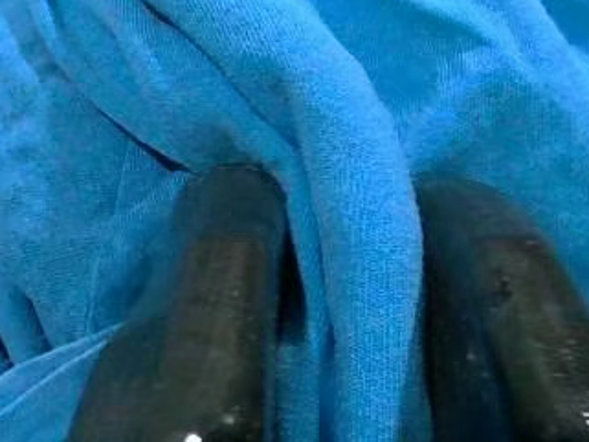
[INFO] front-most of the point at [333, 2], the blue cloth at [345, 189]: blue cloth at [345, 189]
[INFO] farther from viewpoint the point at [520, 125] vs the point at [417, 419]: point at [520, 125]
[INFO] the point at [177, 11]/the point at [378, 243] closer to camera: point at [378, 243]
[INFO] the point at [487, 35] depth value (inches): 4.1
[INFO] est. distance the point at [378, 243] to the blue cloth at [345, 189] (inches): 0.3
